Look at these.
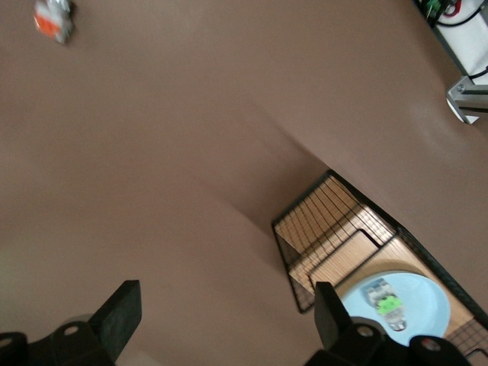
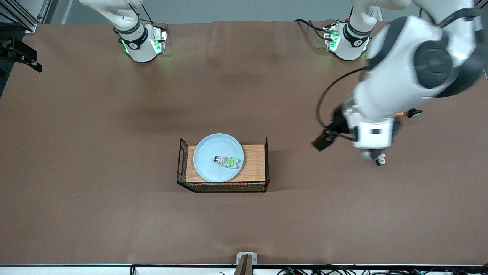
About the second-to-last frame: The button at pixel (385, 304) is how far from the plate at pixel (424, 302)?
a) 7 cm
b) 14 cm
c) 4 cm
a)
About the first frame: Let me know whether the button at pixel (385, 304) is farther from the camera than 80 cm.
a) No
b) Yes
a)
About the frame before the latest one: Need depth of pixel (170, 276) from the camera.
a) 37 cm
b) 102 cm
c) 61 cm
c)
